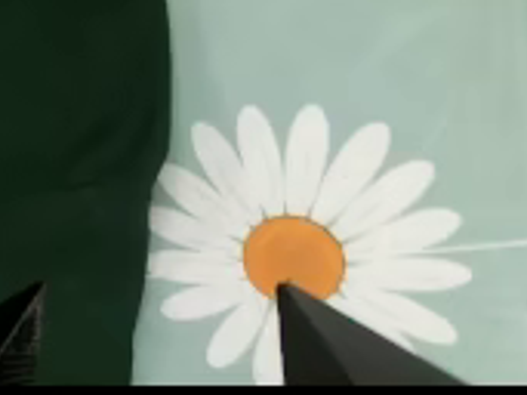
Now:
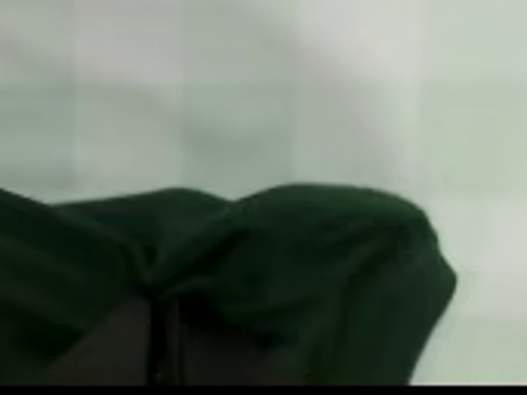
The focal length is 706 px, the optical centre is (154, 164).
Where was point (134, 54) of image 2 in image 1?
out of view
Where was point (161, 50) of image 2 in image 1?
out of view
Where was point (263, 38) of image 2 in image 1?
out of view
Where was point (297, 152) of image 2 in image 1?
out of view
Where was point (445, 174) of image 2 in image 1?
out of view
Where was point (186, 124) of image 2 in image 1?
out of view
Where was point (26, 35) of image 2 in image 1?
out of view
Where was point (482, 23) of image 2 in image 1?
out of view
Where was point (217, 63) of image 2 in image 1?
out of view
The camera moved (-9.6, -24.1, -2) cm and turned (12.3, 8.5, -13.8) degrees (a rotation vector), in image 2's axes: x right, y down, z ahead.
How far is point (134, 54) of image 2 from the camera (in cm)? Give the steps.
In image 1: out of view, so can't triangulate
Depth by eye ≈ 26.2 cm
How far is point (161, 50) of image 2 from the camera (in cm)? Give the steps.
In image 1: out of view, so can't triangulate
Depth by eye ≈ 26.0 cm
